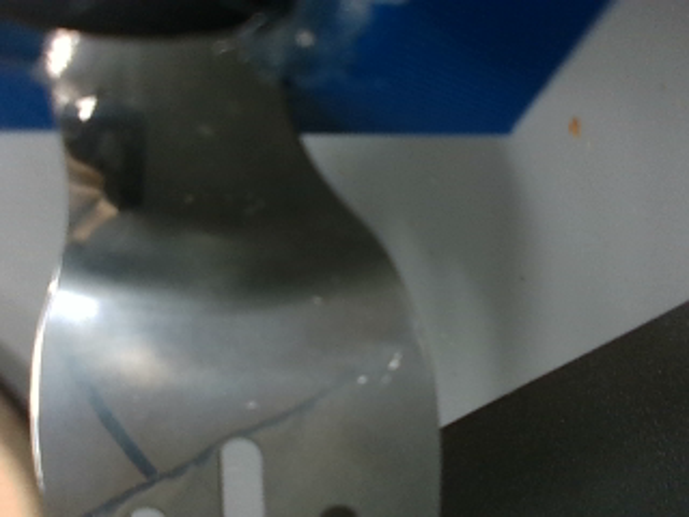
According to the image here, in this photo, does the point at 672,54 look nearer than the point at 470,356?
Yes

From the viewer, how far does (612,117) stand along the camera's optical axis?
11.6 cm

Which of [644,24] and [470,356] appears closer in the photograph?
[644,24]

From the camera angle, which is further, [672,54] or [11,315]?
[11,315]

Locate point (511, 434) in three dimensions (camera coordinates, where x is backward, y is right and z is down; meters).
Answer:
(-0.146, 0.035, 0.039)

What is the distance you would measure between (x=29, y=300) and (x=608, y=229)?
4.46 inches

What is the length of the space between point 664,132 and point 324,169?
0.06m

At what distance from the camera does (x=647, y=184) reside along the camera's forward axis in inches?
4.74

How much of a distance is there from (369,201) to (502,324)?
0.123 ft

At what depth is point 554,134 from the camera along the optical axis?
0.12m

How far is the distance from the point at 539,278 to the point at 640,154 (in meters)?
0.03

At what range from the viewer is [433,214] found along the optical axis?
0.404 ft

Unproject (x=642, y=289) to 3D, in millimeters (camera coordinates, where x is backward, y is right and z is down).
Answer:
(-129, 56, 7)

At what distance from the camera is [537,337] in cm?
13.4

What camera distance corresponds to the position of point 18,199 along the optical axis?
123 millimetres

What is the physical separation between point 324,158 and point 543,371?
6.4cm

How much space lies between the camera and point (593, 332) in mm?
133

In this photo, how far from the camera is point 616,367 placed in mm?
138

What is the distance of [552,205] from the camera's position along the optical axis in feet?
0.40

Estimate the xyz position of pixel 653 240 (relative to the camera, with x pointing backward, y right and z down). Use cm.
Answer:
(-12.5, 5.6, -0.3)

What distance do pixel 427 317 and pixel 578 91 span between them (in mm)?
50
